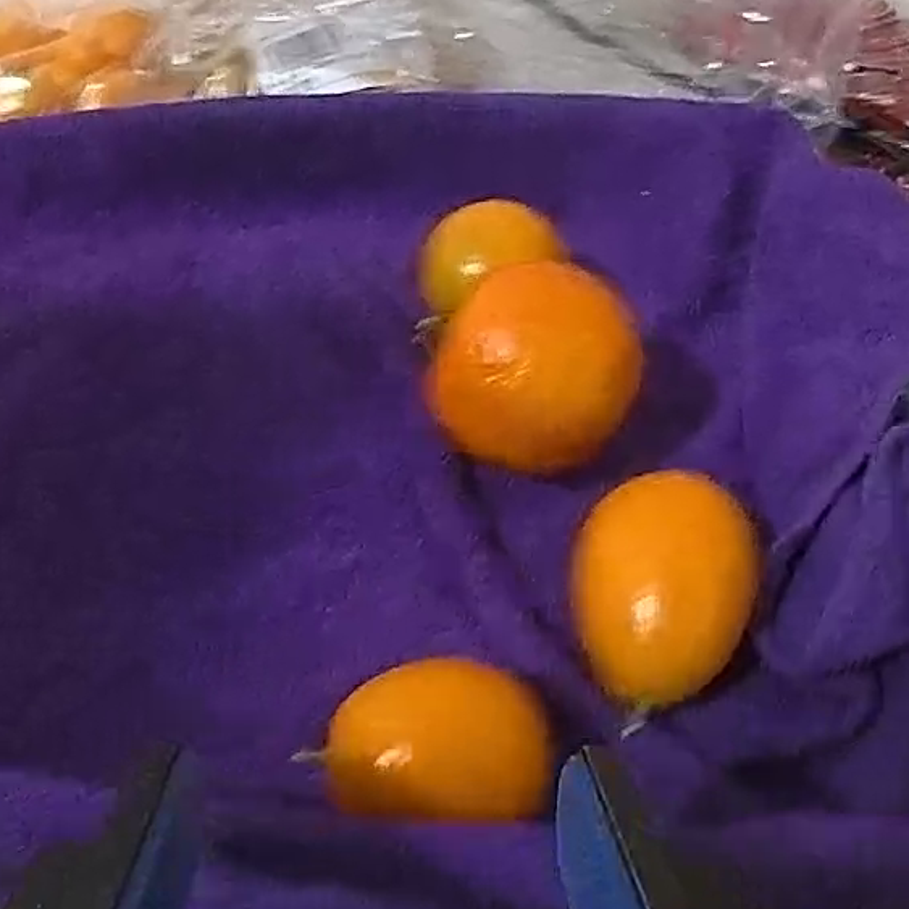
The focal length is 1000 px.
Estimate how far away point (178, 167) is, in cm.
26.8
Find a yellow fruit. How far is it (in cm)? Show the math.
Location: (661, 580)
Edge pixels: (664, 472), (664, 706)
Apparent size = 706 - 472 = 234 px
Real size ≈ 4.0 cm
Distance from the camera = focal length · real size / apparent size = 1000 · 4.0 / 234 = 17.1 cm
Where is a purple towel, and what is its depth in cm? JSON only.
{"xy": [149, 464], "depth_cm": 21.8}
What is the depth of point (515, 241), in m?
0.21
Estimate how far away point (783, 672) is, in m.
0.16
